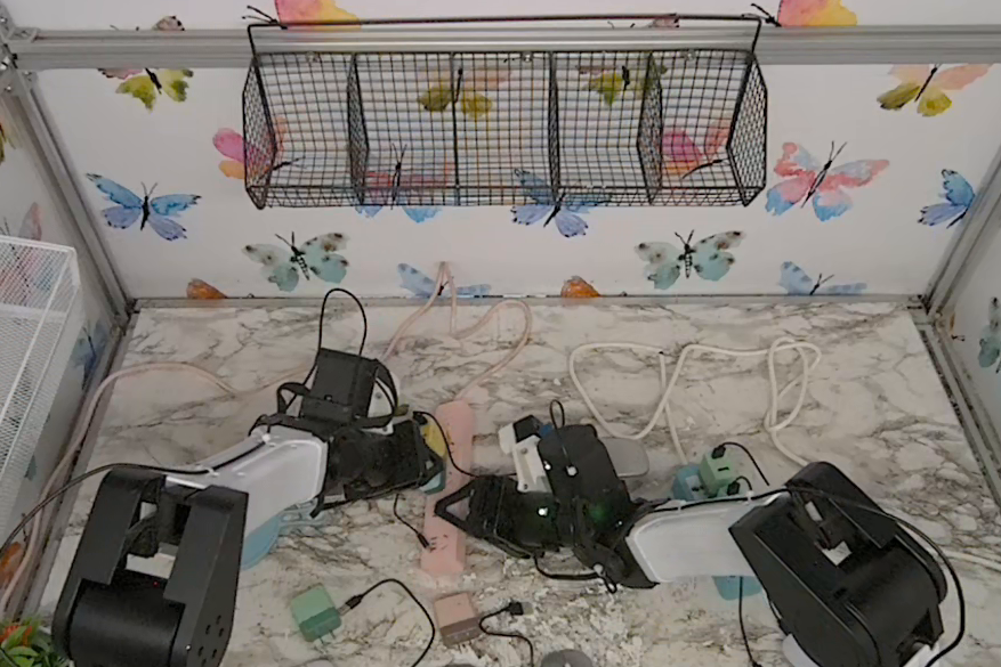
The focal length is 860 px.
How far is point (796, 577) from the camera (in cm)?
56.2
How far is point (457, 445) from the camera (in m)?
1.045
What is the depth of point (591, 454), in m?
0.806
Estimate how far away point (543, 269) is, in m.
1.236
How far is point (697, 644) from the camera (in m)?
0.914
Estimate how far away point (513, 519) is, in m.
0.895
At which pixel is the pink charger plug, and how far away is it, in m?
(458, 616), 0.912 m
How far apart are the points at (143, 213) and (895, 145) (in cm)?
97.8
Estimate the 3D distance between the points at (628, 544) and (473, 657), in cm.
24.5
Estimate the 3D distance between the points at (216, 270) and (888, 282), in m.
0.978
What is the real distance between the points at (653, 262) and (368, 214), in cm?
41.0
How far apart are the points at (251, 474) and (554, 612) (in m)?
0.446
